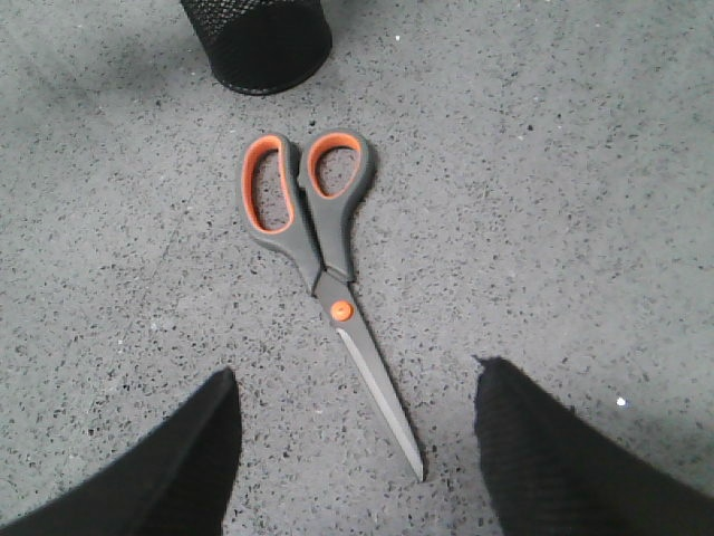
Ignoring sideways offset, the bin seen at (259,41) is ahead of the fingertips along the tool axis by 25.9 cm.
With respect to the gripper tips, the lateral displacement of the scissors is 1.7 cm to the left.
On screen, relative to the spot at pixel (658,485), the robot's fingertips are higher.
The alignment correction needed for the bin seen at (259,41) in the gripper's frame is 5.8 cm to the left and 7.6 cm up.
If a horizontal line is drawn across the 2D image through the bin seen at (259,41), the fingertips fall below it.
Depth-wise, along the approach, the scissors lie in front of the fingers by 15.3 cm.
